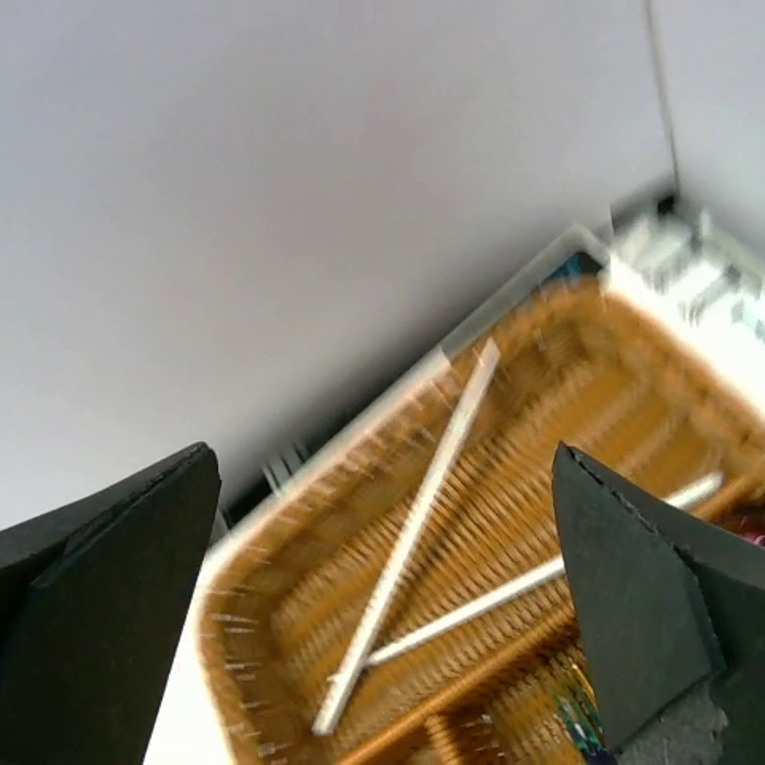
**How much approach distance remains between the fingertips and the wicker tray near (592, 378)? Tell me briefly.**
139 millimetres forward.

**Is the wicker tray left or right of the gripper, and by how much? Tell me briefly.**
Something like 104 millimetres right.

